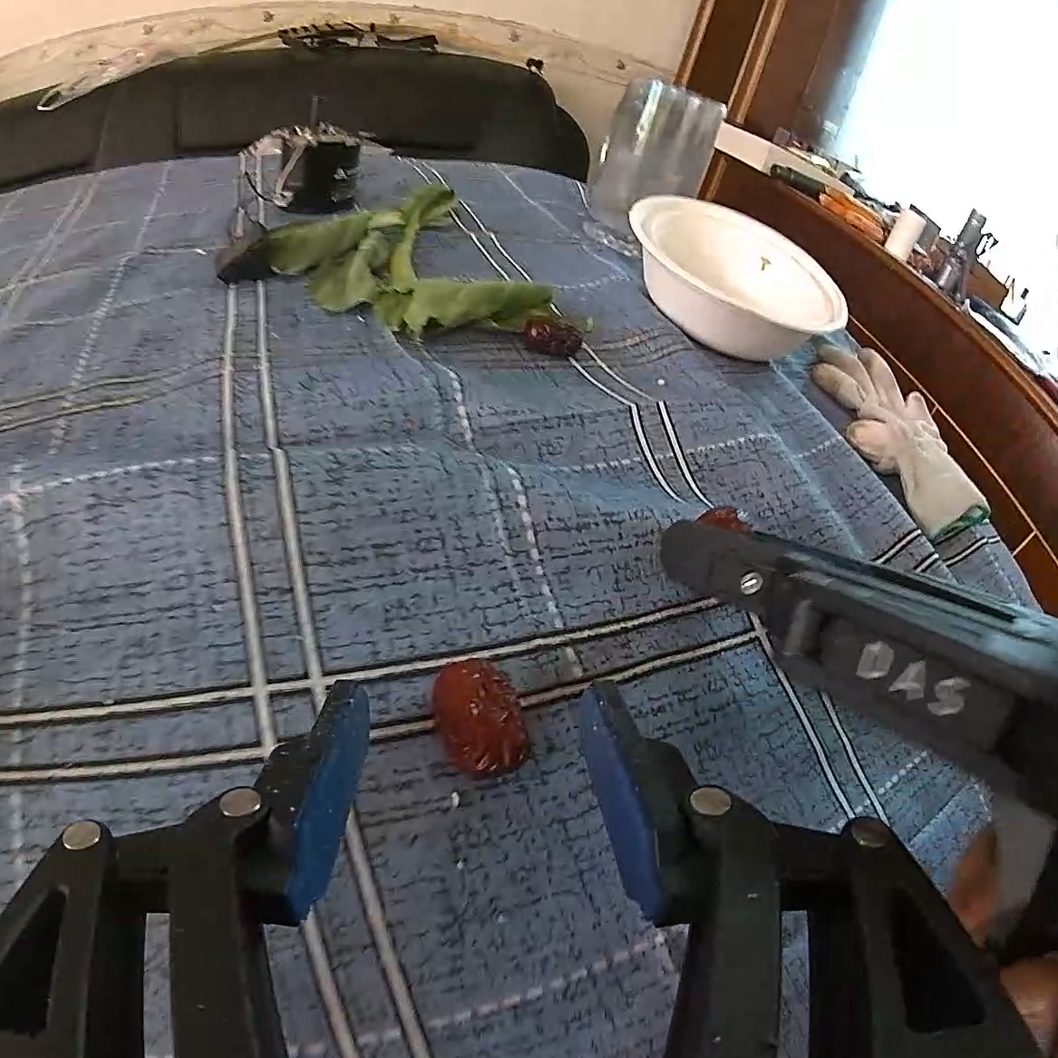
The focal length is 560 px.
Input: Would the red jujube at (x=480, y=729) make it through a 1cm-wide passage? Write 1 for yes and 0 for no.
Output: 0
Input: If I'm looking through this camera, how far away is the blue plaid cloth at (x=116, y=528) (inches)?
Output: The camera is 5.3in from the blue plaid cloth at (x=116, y=528).
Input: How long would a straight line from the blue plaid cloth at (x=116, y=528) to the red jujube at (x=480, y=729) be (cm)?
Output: About 11.4cm.
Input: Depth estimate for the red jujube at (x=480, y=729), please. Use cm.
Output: Looks like 12.2cm.
